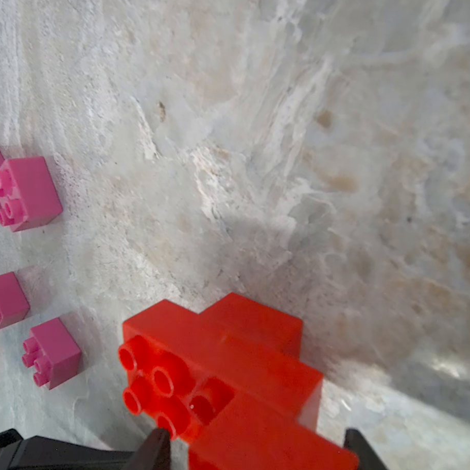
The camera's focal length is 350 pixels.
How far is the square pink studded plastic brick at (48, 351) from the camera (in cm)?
23.0
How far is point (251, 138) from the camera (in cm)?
11.3
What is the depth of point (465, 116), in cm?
7.8
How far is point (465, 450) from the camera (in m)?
0.097
